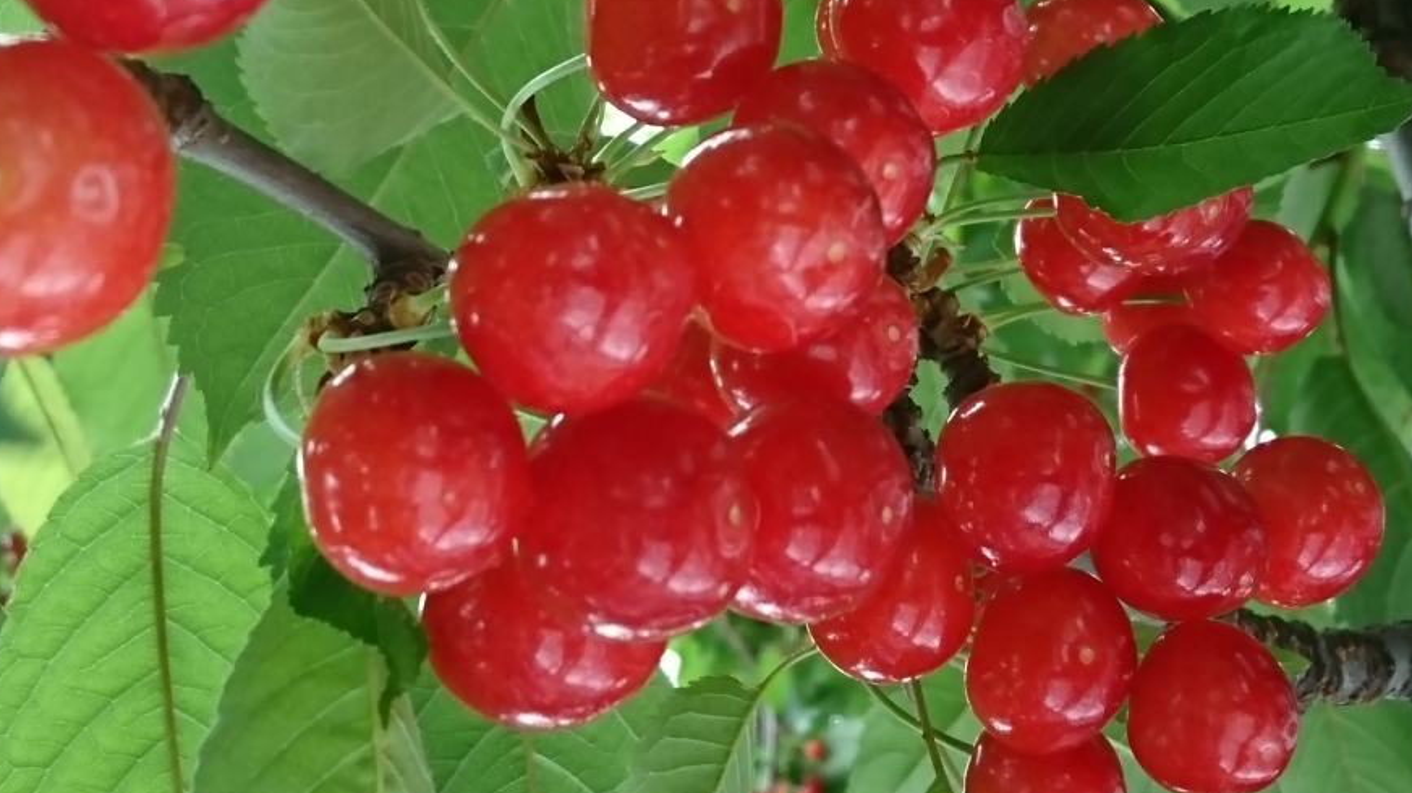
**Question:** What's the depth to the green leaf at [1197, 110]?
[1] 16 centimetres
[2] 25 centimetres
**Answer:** 2

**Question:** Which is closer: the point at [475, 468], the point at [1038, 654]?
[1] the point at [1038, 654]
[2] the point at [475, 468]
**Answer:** 2

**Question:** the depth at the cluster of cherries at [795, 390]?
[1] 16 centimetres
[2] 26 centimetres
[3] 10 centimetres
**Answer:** 2

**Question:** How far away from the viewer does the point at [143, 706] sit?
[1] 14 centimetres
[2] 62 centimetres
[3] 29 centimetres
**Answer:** 3

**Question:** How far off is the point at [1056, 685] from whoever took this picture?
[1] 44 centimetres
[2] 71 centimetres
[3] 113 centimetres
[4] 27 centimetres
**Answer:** 4

